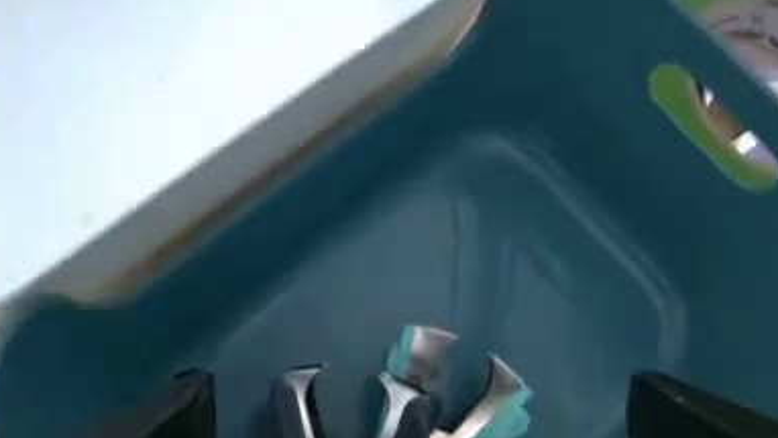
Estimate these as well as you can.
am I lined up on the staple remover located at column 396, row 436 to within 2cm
no
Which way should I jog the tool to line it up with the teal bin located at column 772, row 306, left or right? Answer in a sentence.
Relative to the gripper, the teal bin located at column 772, row 306 is on the right.
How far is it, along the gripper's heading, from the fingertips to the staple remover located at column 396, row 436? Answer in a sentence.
The forward distance from the fingertips along the gripper's axis to the staple remover located at column 396, row 436 is 6.5cm.
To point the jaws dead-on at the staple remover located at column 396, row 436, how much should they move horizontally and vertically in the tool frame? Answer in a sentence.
The sideways and vertical offset from the gripper's axis to the staple remover located at column 396, row 436 is 0.3cm left and 4.7cm down.
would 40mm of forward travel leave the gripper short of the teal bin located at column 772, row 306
yes
